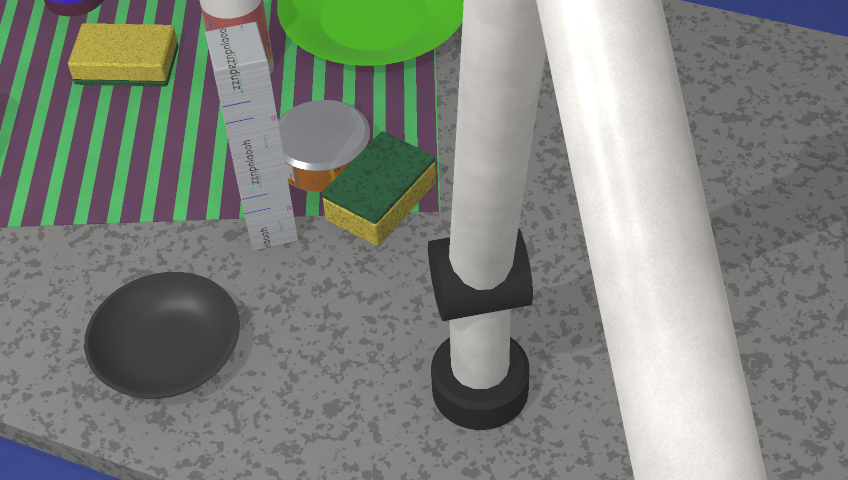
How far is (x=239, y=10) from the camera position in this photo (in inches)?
45.38

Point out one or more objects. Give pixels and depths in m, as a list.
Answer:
- sponge (379, 187): 1.087 m
- box (253, 133): 0.994 m

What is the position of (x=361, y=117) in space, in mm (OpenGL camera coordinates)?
(-54, 106, -1140)

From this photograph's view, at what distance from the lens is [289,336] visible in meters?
1.04

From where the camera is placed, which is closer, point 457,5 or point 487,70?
point 487,70

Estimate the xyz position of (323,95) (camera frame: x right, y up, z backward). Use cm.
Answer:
(-9.2, 13.2, -121.0)

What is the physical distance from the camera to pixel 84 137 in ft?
3.89

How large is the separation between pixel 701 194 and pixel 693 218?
1.3 cm

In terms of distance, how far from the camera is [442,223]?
1106mm

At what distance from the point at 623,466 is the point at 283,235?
33.8 centimetres

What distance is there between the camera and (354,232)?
3.597ft

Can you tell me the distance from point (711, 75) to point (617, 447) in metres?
0.41

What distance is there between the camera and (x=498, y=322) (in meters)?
0.90

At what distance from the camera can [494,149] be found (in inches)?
27.73

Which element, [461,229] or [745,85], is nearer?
[461,229]

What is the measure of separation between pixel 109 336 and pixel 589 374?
372mm

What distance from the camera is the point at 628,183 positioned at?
431mm

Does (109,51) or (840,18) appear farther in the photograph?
(840,18)
